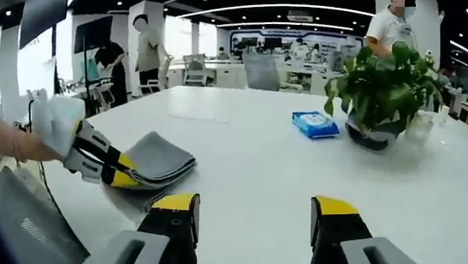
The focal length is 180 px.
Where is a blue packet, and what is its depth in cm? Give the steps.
Pixel: (316, 123)
Edge pixels: (296, 126), (336, 123)
Apparent span = sqrt((336 - 296)^2 + (126 - 123)^2) = 40 px
Real span ≈ 13.3 cm
Depth = focal length * real span / apparent span = 180 * 13.3 / 40 = 59.9 cm
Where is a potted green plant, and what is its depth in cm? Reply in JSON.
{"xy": [382, 93], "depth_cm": 36.5}
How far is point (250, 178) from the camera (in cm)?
35.2
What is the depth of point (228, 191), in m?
0.313
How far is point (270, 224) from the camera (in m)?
0.240
